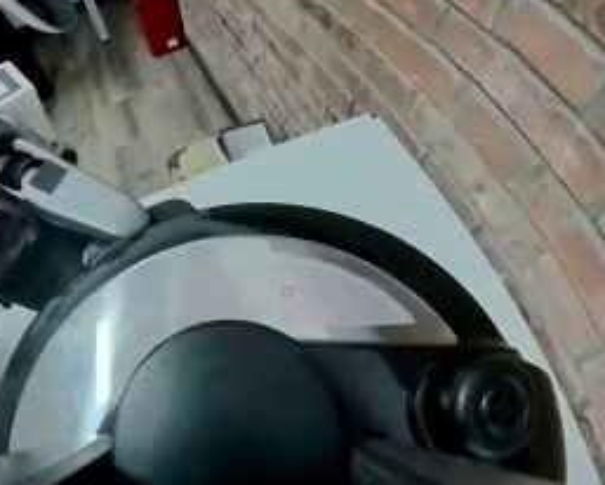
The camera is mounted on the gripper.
Which of these two is further from the camera: the round knob at (224, 441), the small black valve at (488, 408)? Answer in JSON. Answer: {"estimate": "small black valve"}
what's the gap in depth from the spot at (248, 450) to the spot at (118, 100)
In mm, please. Answer in JSON. Answer: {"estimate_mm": 1534}
Give the depth of the spot at (462, 158) relative to the camera. In mm, please. Answer in JSON. Answer: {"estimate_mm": 427}
